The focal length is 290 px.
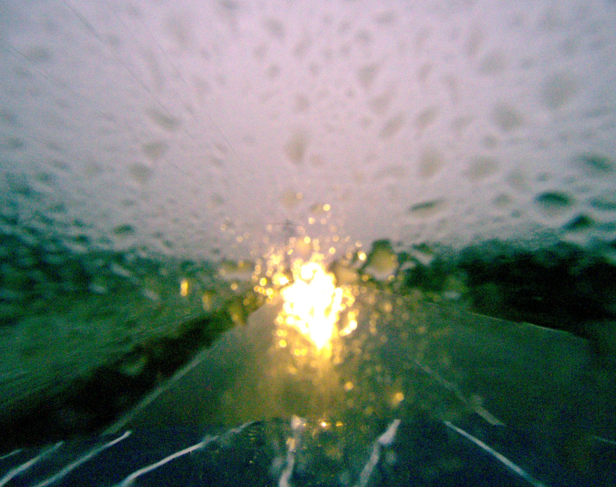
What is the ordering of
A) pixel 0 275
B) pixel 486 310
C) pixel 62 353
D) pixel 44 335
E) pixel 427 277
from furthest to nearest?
pixel 0 275 → pixel 427 277 → pixel 44 335 → pixel 62 353 → pixel 486 310

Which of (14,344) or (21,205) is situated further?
(21,205)

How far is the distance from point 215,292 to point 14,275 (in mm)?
36676

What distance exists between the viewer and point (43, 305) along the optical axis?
1657 inches

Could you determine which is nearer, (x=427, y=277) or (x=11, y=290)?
(x=427, y=277)

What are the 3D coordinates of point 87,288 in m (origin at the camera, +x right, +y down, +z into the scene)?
(-61.06, 12.57, 77.40)

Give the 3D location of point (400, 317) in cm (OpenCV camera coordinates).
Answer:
(331, 266, 1012)

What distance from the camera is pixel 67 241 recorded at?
184ft

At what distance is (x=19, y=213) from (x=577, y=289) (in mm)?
81591

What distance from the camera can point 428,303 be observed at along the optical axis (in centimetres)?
1410

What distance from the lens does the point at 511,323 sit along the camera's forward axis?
8354 millimetres

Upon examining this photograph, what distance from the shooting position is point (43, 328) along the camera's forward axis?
24.5m

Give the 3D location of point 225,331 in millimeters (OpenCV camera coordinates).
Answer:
(-2428, 2625, 8236)

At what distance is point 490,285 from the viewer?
25.0m

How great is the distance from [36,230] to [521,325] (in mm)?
74283

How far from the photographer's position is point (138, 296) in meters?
58.9

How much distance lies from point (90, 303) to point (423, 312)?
52.3m

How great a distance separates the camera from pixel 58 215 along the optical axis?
5984 centimetres

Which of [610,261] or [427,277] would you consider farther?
[427,277]

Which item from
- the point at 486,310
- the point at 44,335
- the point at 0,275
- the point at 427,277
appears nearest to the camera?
the point at 486,310

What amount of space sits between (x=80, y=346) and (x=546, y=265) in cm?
3359

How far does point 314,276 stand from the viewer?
25.8 meters

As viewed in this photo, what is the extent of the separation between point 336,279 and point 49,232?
2359 inches
